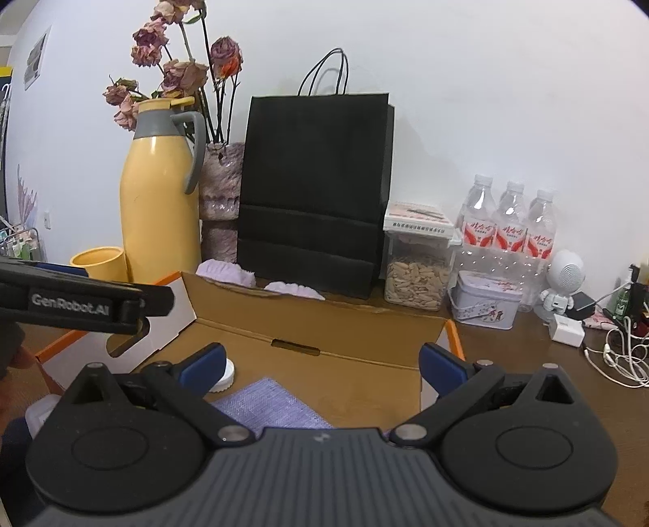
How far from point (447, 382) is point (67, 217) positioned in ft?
4.723

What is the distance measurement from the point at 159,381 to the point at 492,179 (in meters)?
0.558

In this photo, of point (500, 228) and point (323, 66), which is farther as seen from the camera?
point (323, 66)

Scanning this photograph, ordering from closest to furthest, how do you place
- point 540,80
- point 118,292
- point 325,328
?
point 118,292
point 325,328
point 540,80

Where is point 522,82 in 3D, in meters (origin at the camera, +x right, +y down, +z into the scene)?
(0.362, -0.342, 0.381)

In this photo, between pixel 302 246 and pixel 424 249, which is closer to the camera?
pixel 424 249

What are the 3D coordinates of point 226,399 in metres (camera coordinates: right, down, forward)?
(-0.087, 0.116, 0.247)

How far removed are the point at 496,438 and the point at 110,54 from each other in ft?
4.036

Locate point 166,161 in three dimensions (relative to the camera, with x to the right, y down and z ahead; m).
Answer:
(-0.232, -0.162, 0.384)

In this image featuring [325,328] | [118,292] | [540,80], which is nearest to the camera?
[118,292]

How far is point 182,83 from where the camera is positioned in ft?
1.273

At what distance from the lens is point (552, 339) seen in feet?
1.214

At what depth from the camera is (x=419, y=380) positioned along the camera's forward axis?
29.7cm

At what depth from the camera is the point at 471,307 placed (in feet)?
1.352

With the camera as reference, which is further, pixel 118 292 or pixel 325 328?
pixel 325 328

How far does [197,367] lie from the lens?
0.102 meters

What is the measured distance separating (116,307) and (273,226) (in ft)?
1.322

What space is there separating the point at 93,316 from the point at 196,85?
460 millimetres

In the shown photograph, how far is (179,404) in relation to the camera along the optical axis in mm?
64

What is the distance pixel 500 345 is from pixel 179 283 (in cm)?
43.8

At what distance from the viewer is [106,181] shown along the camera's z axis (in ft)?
2.566

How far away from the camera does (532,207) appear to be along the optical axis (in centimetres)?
43.6

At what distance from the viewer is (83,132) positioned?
2.516 feet
